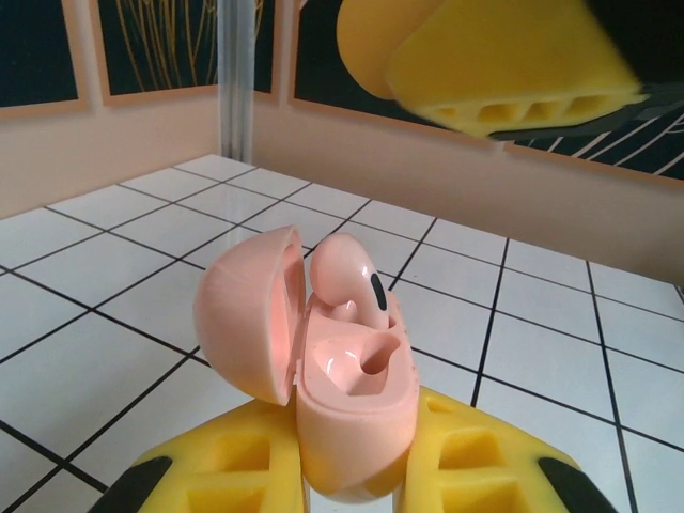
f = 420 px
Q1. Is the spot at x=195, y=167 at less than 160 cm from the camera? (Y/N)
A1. Y

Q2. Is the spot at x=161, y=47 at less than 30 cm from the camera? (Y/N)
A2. N

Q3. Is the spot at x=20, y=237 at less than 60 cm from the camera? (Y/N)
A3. Y

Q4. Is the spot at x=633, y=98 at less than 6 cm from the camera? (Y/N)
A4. N

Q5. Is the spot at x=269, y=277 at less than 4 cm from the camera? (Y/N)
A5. N

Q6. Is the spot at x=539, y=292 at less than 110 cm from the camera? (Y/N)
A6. Y

